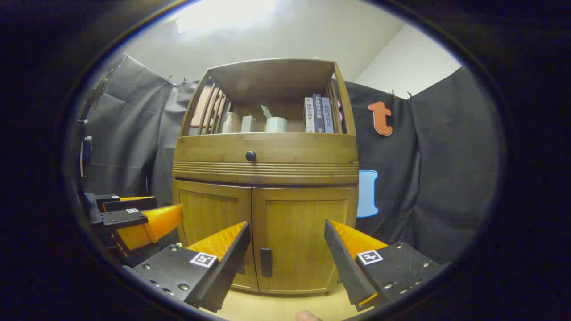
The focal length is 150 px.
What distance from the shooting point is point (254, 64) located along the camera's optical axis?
49.2 cm

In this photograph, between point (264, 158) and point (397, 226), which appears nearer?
point (264, 158)

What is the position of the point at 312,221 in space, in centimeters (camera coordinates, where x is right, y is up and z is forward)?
(6.9, -16.6, 33.4)

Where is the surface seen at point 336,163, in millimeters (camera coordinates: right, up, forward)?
(136, 2, 370)

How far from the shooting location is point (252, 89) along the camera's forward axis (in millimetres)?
680

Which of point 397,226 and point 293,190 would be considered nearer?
point 293,190

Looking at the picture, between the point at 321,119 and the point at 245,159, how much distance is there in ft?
1.317

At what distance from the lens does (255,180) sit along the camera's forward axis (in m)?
0.373

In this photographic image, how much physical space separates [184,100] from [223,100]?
0.353 m

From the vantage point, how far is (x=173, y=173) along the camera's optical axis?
1.198 ft

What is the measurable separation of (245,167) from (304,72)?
1.850 feet

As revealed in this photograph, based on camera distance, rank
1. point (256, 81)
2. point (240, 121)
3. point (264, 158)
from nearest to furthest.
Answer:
point (264, 158), point (256, 81), point (240, 121)

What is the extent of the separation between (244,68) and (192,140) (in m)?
0.450

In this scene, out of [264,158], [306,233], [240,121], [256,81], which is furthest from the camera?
[240,121]

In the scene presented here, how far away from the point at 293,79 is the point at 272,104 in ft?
0.734

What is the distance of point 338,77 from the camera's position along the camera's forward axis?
45.0 centimetres

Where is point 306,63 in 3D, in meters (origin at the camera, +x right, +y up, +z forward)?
(0.093, 0.510, 0.487)

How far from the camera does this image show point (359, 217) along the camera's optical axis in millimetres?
708

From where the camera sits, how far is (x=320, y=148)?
1.262 ft

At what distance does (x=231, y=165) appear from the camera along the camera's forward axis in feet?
1.262

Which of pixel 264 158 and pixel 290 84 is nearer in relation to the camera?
pixel 264 158

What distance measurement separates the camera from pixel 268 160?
0.384 m

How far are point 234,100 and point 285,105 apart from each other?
1.061ft
